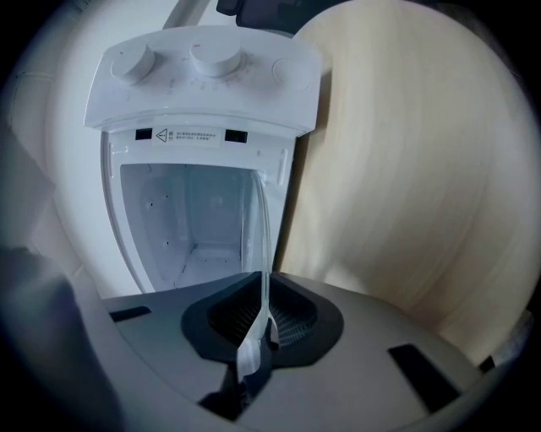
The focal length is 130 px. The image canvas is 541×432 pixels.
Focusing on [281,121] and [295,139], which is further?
[295,139]

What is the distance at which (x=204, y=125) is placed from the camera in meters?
0.105

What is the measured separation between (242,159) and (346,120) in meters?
0.109

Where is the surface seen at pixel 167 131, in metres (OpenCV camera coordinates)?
(-0.107, -0.085, 0.097)

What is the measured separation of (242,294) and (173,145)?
153 millimetres

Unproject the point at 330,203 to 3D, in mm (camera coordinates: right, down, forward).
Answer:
(57, -9, 115)

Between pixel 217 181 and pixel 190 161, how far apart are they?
0.850 ft

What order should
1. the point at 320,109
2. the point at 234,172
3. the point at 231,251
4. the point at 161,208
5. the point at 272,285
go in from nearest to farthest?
the point at 272,285, the point at 320,109, the point at 161,208, the point at 234,172, the point at 231,251

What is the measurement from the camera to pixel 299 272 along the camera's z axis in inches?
6.29

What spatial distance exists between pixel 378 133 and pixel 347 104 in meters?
0.047

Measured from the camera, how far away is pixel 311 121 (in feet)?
0.348

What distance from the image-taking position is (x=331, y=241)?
11.3 centimetres

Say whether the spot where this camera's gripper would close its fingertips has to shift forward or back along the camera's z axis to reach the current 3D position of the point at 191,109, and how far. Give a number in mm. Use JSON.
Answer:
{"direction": "back", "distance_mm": 29}

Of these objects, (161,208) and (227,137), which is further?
(161,208)

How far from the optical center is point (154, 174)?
18.6 cm

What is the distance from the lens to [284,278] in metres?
0.092

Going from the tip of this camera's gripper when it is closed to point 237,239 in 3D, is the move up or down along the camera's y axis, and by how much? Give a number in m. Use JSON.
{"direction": "down", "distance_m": 0.042}

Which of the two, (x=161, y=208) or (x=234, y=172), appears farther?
(x=234, y=172)

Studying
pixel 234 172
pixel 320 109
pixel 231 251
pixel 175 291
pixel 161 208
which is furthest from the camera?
pixel 231 251

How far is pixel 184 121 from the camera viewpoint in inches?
3.73

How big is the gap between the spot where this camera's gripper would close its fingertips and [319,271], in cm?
6.3

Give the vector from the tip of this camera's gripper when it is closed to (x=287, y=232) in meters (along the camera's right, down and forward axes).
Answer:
(0.032, -0.024, 0.081)

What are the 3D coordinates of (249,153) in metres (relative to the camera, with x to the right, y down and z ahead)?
(-0.023, -0.064, 0.129)

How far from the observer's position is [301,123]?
0.106 m

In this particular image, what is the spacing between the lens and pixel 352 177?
0.301 ft

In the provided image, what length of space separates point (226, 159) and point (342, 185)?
4.58 inches

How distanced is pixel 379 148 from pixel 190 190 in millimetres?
416
